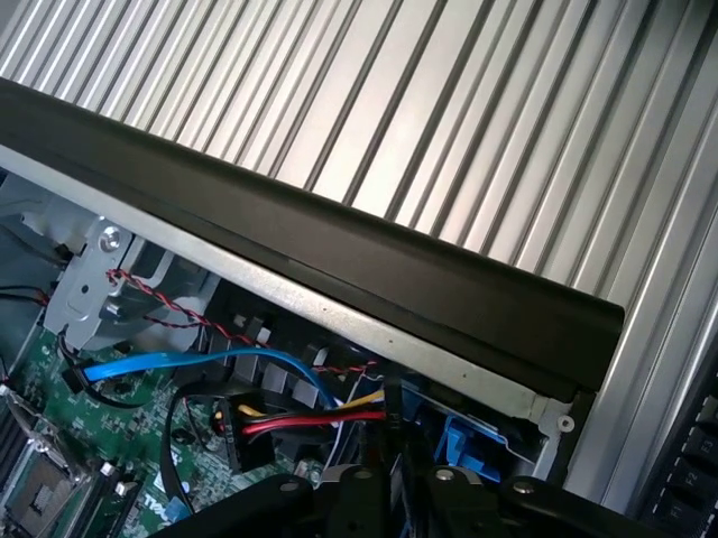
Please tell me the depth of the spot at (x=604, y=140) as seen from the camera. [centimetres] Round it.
32

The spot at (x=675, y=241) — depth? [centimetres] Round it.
29

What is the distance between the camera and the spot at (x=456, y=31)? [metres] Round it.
0.37

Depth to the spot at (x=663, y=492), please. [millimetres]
241

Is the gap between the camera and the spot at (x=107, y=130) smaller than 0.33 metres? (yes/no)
yes

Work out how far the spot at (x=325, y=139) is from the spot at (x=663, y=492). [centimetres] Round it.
34

